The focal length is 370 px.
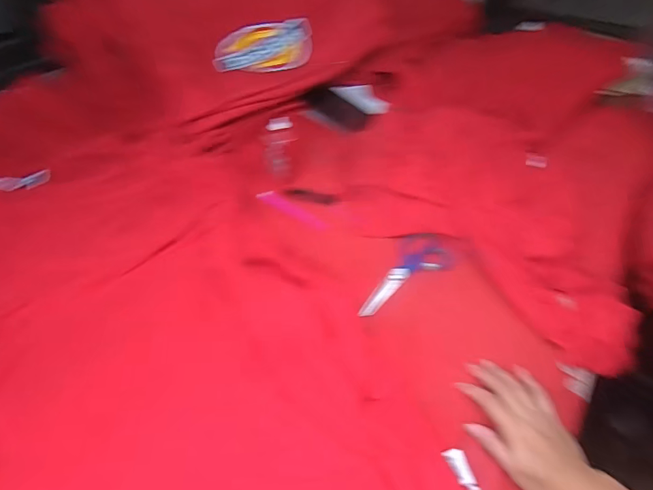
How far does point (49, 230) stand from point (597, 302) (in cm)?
79.7

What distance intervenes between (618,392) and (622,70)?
98.0cm

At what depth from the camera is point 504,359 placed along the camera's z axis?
1.611 ft

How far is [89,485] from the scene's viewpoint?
1.186 feet

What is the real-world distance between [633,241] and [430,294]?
49.9 centimetres

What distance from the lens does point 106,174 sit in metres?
0.623

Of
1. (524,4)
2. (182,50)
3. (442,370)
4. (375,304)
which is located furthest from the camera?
(524,4)

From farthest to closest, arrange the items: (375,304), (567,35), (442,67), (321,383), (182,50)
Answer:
(567,35), (442,67), (182,50), (375,304), (321,383)

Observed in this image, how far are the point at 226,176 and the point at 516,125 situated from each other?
2.027 ft

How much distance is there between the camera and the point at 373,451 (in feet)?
1.223

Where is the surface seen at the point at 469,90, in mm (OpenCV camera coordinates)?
(331, -358, 851)

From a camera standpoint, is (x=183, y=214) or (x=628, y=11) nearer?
(x=183, y=214)

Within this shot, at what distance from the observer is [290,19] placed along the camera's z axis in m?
0.799

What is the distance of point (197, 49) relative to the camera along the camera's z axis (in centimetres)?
68.9

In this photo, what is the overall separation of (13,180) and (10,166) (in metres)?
0.030

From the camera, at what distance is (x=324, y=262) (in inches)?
21.10

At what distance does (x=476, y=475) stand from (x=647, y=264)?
0.600 metres

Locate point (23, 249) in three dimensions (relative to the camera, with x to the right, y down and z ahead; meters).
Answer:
(-0.422, 0.006, 0.511)

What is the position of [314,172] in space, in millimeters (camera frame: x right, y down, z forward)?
(-21, -126, 634)

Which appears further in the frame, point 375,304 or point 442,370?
point 375,304

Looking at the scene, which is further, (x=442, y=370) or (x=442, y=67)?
(x=442, y=67)

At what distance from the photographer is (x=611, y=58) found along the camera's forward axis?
0.860 metres

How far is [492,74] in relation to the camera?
87.4 cm
